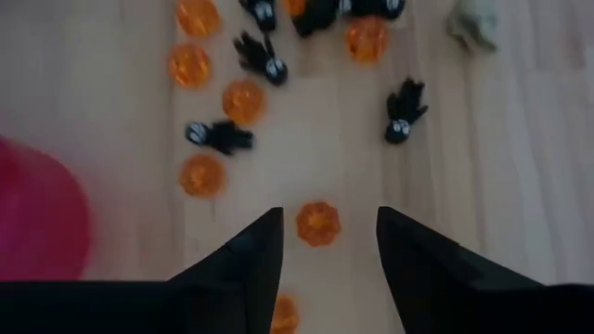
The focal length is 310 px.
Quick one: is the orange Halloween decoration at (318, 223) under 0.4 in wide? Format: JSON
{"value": false}
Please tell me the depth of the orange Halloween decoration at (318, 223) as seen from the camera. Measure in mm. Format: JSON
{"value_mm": 161}
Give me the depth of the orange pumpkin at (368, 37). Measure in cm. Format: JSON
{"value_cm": 16.9}
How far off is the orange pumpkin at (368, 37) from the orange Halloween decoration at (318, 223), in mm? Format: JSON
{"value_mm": 106}
